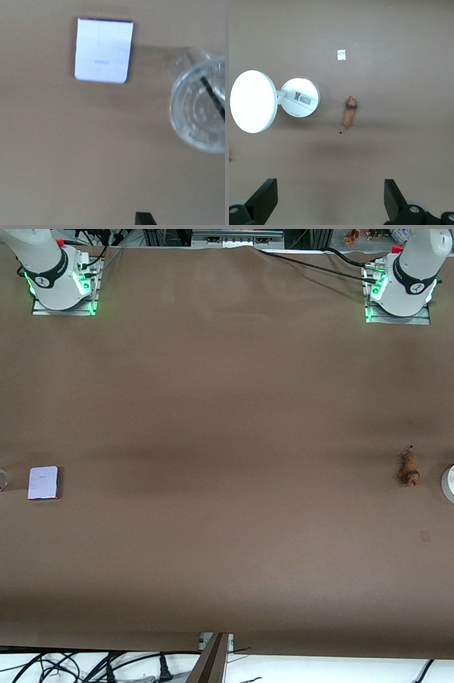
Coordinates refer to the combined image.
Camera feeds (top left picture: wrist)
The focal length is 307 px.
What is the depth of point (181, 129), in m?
0.31
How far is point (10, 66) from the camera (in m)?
0.47
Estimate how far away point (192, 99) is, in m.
0.30
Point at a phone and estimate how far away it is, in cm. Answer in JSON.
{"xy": [104, 50], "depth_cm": 42.5}
